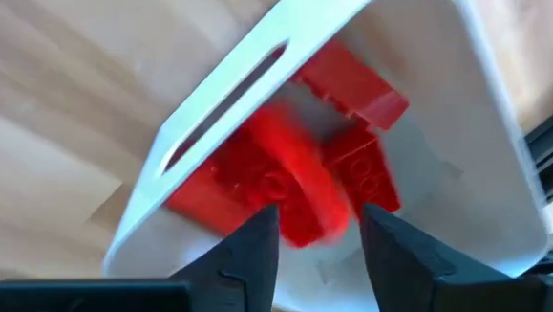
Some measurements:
camera-to-pixel x=516, y=36 distance:
184mm
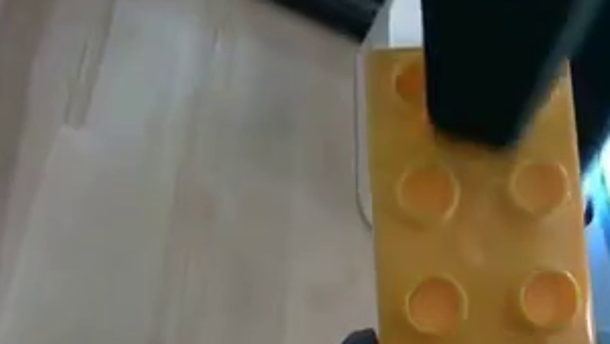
camera-to-pixel x=100, y=226 distance:
354mm
